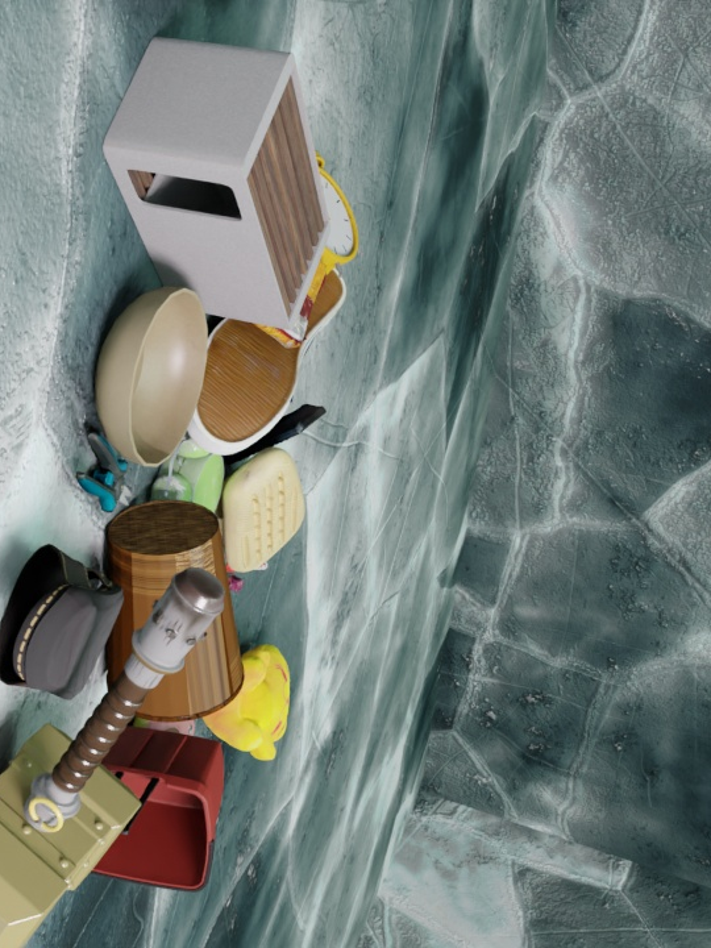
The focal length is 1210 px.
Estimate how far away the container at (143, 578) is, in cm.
111.4
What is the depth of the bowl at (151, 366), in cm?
101.7
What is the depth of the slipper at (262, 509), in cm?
131.8
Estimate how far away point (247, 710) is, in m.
1.466
